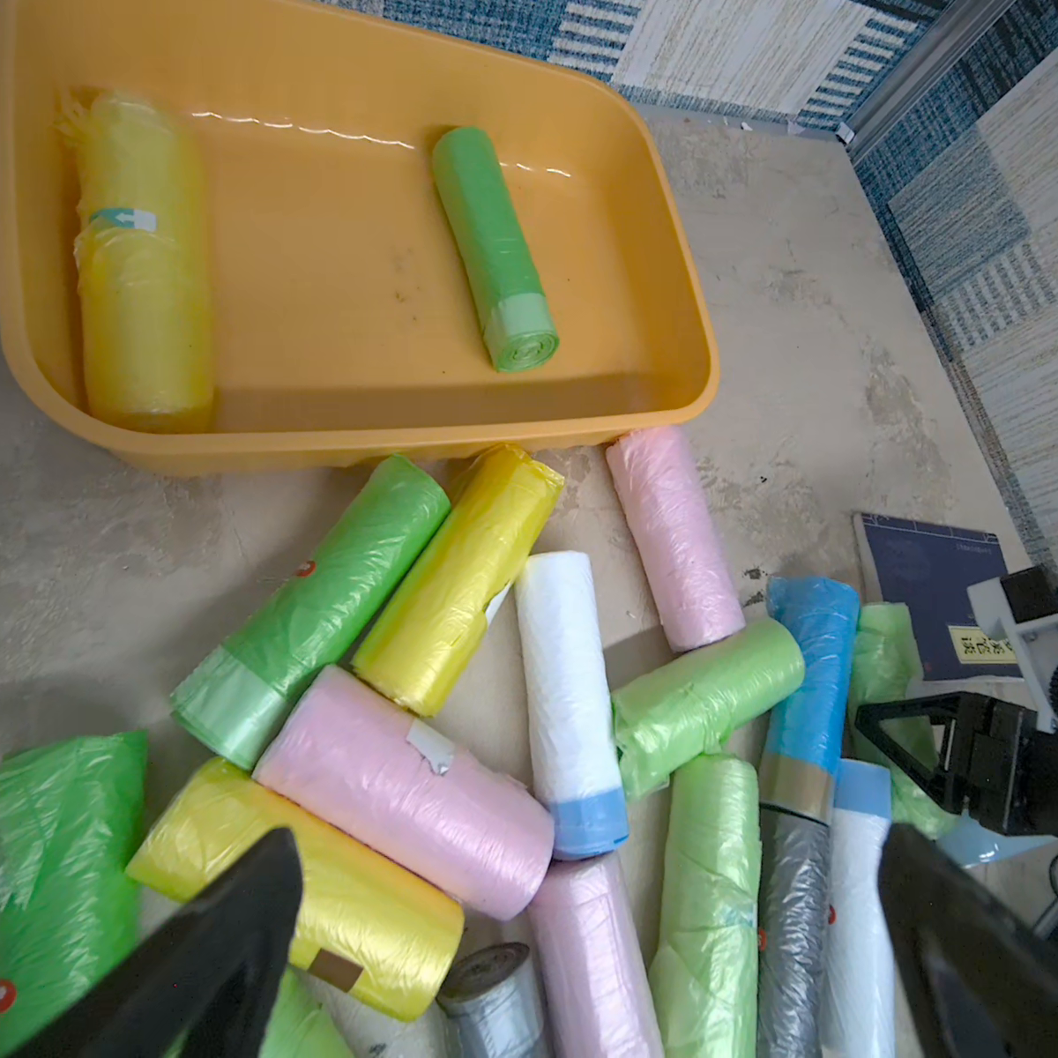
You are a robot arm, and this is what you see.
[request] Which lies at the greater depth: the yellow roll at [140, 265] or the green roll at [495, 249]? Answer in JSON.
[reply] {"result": "green roll"}
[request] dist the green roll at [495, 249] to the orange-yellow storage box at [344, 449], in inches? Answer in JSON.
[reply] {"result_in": 6.5}
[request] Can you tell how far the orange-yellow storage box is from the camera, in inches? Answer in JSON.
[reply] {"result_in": 10.4}
